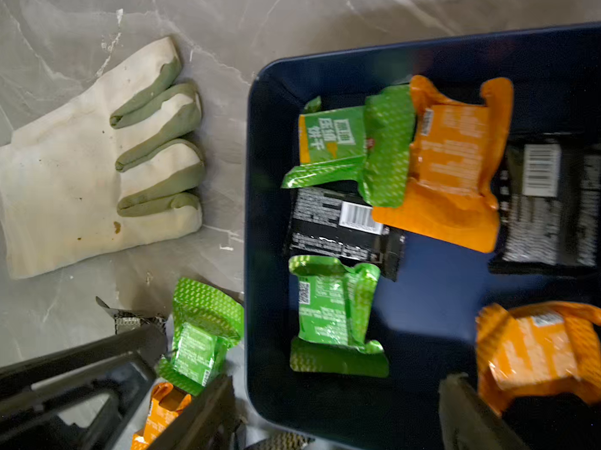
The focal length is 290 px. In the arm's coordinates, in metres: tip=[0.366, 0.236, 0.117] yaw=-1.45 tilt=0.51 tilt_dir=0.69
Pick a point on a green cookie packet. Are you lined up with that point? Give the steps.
Green cookie packet: pixel (336, 289)
Spot straight below the gripper: (373, 304)
Gap right in the picture ~ -0.022 m
Gap up in the picture ~ 0.010 m
Picture right, in the arm's axes = (cos(yaw), sin(yaw)) = (cos(-1.45), sin(-1.45)) = (0.121, -0.993)
Picture up, in the arm's axes = (-sin(yaw), cos(yaw)) = (0.993, 0.121)
Move = gap right * picture right + gap up * picture up = -0.022 * (0.121, -0.993) + 0.010 * (0.993, 0.121) = (0.007, 0.023) m
Target = tip + move = (0.366, 0.236) + (0.007, 0.023) = (0.373, 0.259) m
Distance to move = sqrt(0.007**2 + 0.023**2) = 0.024 m
Lined up (within 0.02 m)? 0.024 >= 0.02, so no
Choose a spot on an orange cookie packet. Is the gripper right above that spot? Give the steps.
Orange cookie packet: pixel (539, 344)
Spot straight below the gripper: (373, 304)
Gap right in the picture ~ 0.088 m
Gap up in the picture ~ -0.009 m
Picture right, in the arm's axes = (cos(yaw), sin(yaw)) = (cos(-1.45), sin(-1.45)) = (0.121, -0.993)
Picture up, in the arm's axes = (-sin(yaw), cos(yaw)) = (0.993, 0.121)
Move = gap right * picture right + gap up * picture up = 0.088 * (0.121, -0.993) + (-0.009) * (0.993, 0.121) = (0.002, -0.088) m
Target = tip + move = (0.366, 0.236) + (0.002, -0.088) = (0.368, 0.148) m
Distance to move = sqrt(0.002**2 + (-0.088)**2) = 0.088 m
Lined up (within 0.02 m)? 0.088 >= 0.02, so no
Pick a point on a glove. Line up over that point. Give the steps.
Glove: pixel (93, 172)
Spot straight below the gripper: (373, 304)
Gap right in the picture ~ -0.247 m
Gap up in the picture ~ 0.087 m
Picture right, in the arm's axes = (cos(yaw), sin(yaw)) = (cos(-1.45), sin(-1.45)) = (0.121, -0.993)
Picture up, in the arm's axes = (-sin(yaw), cos(yaw)) = (0.993, 0.121)
Move = gap right * picture right + gap up * picture up = -0.247 * (0.121, -0.993) + 0.087 * (0.993, 0.121) = (0.057, 0.256) m
Target = tip + move = (0.366, 0.236) + (0.057, 0.256) = (0.423, 0.492) m
Distance to move = sqrt(0.057**2 + 0.256**2) = 0.262 m
Lined up to begin with (within 0.02 m)? 0.262 >= 0.02, so no
